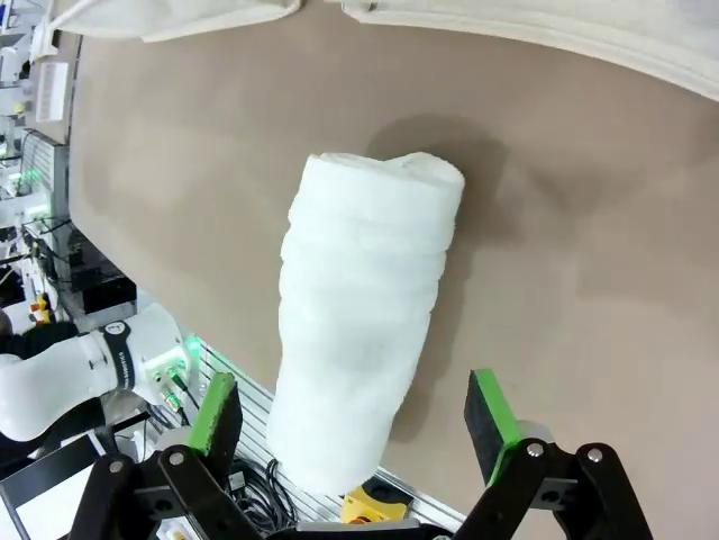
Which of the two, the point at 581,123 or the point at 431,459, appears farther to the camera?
the point at 431,459

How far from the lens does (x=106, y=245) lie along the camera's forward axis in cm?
53.3

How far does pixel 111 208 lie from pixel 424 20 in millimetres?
495

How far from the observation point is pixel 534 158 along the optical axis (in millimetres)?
195

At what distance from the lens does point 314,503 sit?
591 mm

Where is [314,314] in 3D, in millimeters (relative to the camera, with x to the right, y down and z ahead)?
(-23, 18, 201)

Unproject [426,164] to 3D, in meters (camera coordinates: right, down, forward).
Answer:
(0.035, -0.060, 0.208)

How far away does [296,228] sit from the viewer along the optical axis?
19.7 centimetres

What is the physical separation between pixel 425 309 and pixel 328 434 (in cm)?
9.0

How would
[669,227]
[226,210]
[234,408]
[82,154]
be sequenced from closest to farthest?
[234,408] < [669,227] < [226,210] < [82,154]

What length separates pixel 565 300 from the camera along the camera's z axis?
0.656 feet

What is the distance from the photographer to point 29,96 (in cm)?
134.7

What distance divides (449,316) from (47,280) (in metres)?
1.81

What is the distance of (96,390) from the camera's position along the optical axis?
57.1cm

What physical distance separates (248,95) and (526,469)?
0.32 meters

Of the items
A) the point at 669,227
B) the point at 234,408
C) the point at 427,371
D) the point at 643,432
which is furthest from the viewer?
the point at 427,371

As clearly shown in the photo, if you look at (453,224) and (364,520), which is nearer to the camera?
(453,224)

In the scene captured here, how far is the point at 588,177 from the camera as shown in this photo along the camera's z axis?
180 millimetres

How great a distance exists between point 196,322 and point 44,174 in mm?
1521

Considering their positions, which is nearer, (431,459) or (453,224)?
(453,224)

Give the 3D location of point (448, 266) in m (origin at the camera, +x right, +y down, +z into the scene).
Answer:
(0.052, -0.007, 0.237)

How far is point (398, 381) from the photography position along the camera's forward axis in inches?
8.90

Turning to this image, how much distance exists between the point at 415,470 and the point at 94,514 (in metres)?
0.25
